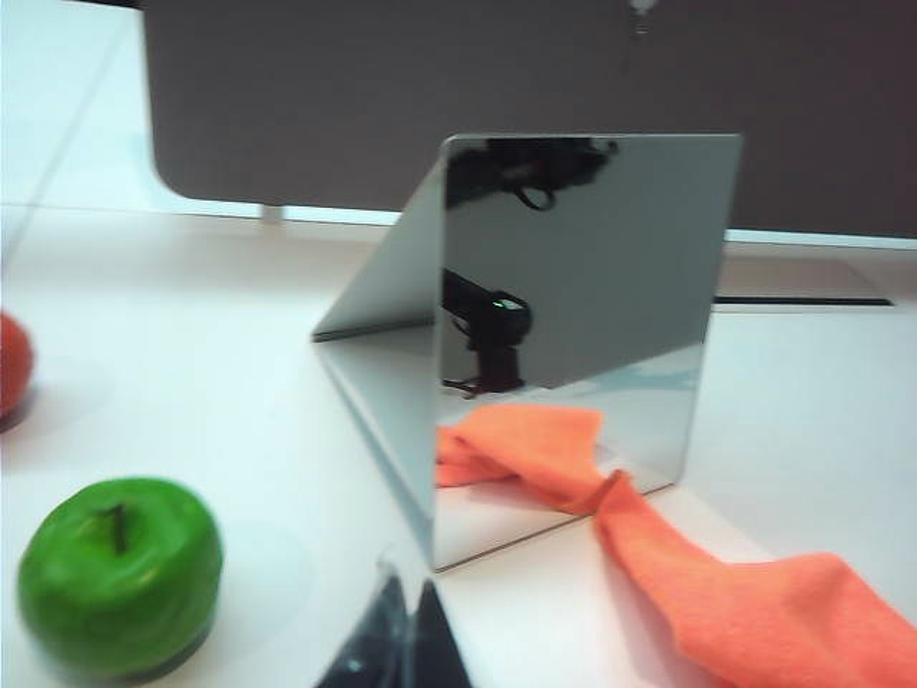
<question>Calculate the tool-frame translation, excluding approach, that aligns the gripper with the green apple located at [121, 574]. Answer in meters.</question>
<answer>To center the green apple located at [121, 574] on the tool axis, the gripper moves 0.131 m to the left and 0.127 m down.</answer>
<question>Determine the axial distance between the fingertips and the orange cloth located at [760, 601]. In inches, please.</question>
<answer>6.2 in.</answer>
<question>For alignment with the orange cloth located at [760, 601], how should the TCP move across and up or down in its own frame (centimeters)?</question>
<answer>Shift 15.0 cm to the right and 18.7 cm down.</answer>
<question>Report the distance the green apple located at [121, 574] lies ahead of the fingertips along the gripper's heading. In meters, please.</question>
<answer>Approx. 0.118 m.</answer>
